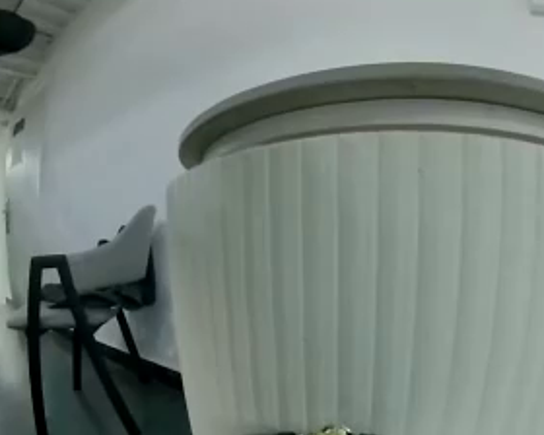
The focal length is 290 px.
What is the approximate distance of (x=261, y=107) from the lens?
187 mm

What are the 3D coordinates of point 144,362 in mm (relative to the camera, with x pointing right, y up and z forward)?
(-605, -625, 1203)

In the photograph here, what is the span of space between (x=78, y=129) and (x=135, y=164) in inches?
29.25

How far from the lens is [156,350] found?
117.1 centimetres

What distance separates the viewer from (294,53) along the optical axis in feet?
2.954

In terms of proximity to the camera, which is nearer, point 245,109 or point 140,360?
point 245,109

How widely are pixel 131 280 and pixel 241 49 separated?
0.854m

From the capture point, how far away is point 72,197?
1.654 metres

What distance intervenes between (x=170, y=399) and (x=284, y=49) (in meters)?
1.309

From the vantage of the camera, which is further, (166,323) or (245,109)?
(166,323)

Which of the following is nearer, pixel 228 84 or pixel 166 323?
pixel 228 84

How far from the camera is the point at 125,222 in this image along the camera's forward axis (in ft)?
4.285

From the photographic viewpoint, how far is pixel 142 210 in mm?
994

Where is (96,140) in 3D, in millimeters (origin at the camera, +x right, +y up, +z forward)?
(-929, 433, 1526)

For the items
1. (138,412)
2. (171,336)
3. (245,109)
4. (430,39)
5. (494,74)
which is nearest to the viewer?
(494,74)

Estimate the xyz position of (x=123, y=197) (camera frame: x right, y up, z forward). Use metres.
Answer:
(-0.669, 0.110, 1.322)

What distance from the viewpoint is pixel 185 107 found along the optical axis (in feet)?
3.735

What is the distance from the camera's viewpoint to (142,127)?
1284mm

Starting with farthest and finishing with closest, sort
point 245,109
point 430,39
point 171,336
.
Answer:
point 171,336 → point 430,39 → point 245,109

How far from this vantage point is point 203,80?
1102mm

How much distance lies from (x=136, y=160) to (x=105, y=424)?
1057mm

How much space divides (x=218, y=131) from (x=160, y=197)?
105.2 cm

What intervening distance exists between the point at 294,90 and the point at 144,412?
1.195 m
